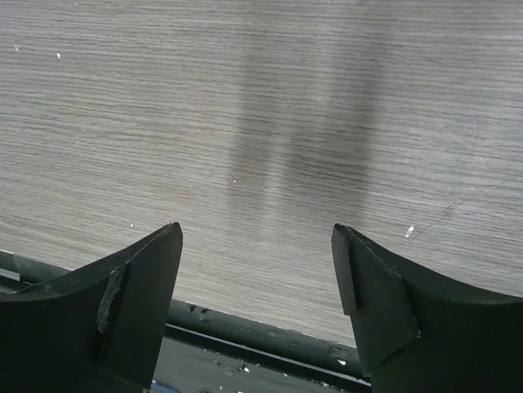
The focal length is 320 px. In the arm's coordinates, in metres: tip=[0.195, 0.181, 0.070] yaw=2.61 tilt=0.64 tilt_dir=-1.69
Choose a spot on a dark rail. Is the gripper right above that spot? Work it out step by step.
Dark rail: pixel (261, 335)
Spot straight below the gripper: (284, 199)
Offset right in the image ≈ -0.021 m
Offset up in the image ≈ -0.127 m
Image right, in the arm's axes = (cos(yaw), sin(yaw)) = (cos(2.61), sin(2.61)) = (-0.862, 0.507)
Image up, in the arm's axes = (-sin(yaw), cos(yaw)) = (-0.507, -0.862)
Move = offset right × image right + offset up × image up = -0.021 × (-0.862, 0.507) + (-0.127) × (-0.507, -0.862) = (0.082, 0.099) m
New position = tip + move = (0.195, 0.181) + (0.082, 0.099) = (0.277, 0.280) m
Distance to move = √(0.082² + 0.099²) = 0.129 m
Lined up (within 0.02 m)? 0.129 ≥ 0.02, so no
